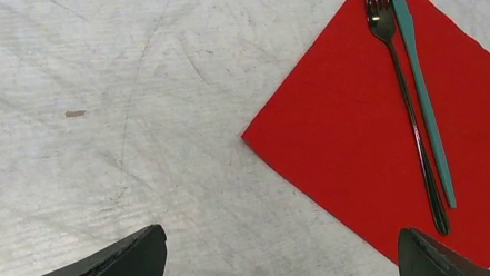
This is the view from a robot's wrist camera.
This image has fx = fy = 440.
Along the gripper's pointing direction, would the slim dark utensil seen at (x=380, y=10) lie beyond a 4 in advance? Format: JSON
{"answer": true}
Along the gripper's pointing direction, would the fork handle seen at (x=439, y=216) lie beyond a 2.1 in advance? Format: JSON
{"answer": true}
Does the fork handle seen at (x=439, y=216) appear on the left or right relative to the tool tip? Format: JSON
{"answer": "right"}
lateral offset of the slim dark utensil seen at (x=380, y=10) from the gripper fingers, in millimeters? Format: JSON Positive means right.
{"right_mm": 65}
